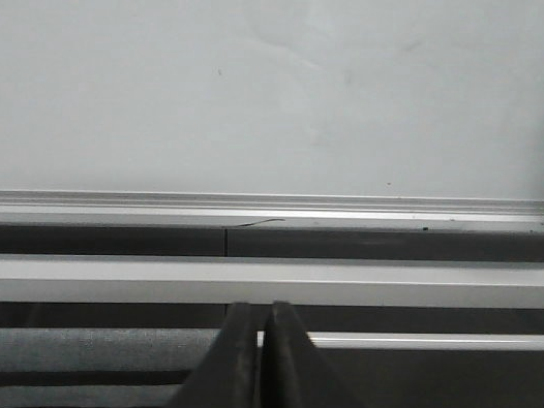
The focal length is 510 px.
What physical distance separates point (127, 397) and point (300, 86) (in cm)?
25.3

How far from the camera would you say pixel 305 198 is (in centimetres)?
26.6

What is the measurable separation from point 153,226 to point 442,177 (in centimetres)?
15.1

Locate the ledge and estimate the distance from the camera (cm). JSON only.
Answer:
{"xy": [261, 210], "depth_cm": 26.7}

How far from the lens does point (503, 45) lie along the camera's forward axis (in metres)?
0.218

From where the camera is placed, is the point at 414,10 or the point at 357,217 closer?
the point at 414,10

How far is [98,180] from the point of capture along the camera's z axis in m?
0.254

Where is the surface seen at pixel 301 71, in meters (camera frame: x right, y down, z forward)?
(0.013, -0.058, 0.223)

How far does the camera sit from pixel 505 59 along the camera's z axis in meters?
0.222

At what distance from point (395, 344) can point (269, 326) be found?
0.870ft

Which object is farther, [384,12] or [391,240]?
[391,240]

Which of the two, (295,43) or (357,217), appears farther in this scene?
(357,217)

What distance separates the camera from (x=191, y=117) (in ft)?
0.770

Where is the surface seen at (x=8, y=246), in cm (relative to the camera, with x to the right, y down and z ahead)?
(-14.3, 2.3, 27.7)

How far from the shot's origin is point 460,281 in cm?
30.2

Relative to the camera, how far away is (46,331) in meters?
0.320

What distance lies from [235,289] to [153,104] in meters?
0.121

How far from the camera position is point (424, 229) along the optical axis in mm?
278
